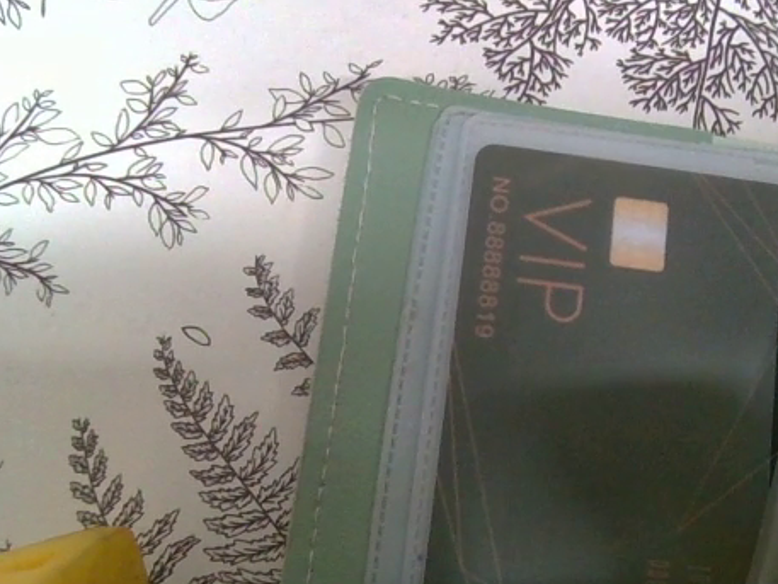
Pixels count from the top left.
[INFO] finger alignment to the card holder seen at (334, 412): left: 2.0 cm, then up: 1.6 cm
[INFO] the card holder seen at (334, 412) offset from fingertips along pointing direction: 1.1 cm
